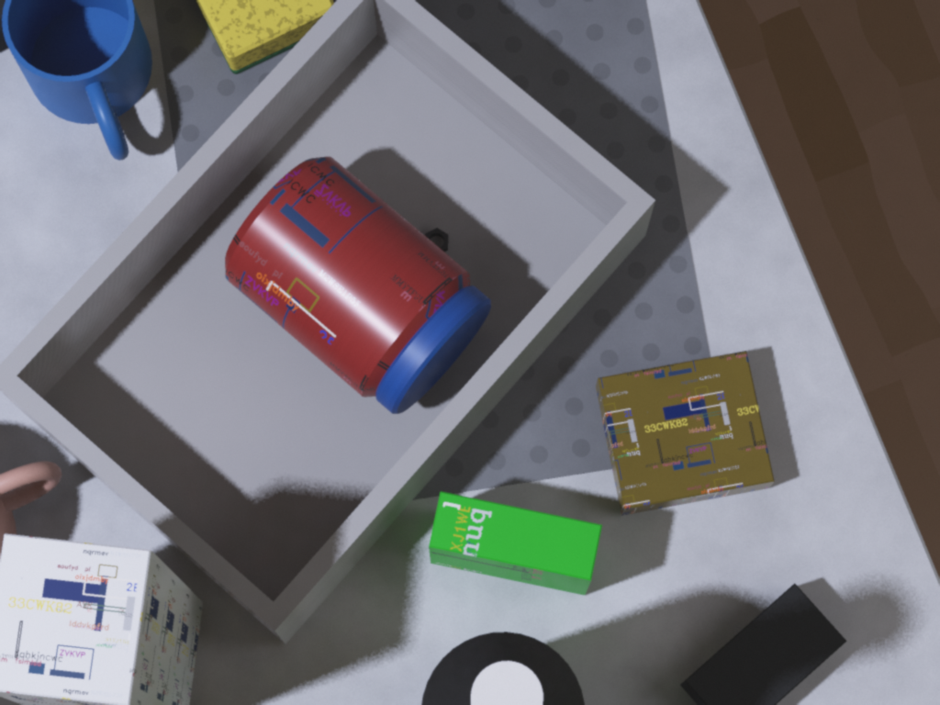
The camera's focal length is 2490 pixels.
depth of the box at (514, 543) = 1.28 meters
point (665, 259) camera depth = 1.38 meters
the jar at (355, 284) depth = 1.29 meters
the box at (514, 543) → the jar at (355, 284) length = 0.16 meters
